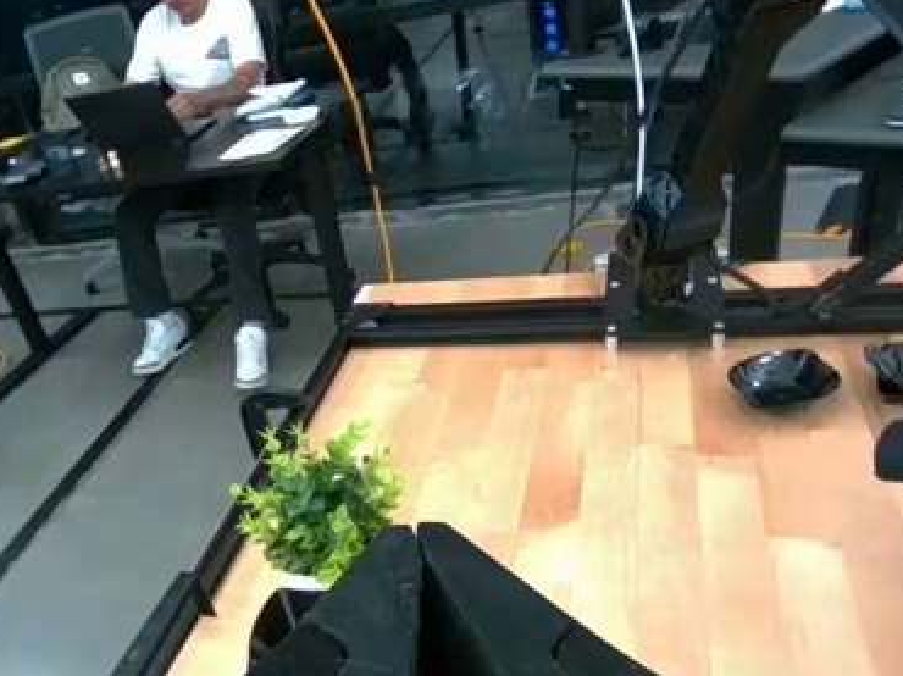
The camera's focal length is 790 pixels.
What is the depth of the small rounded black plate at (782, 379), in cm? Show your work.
Actual size ≈ 7.8 cm
Edges: (739, 390), (831, 367)
Size in pixels = sqrt((831 - 739)^2 + (390 - 367)^2) = 95 px
Distance from the camera = focal length * actual size / size in pixels = 790 * 7.8 / 95 = 64.9 cm
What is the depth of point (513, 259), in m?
2.742
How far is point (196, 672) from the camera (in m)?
0.570
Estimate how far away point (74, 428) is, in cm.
232.8
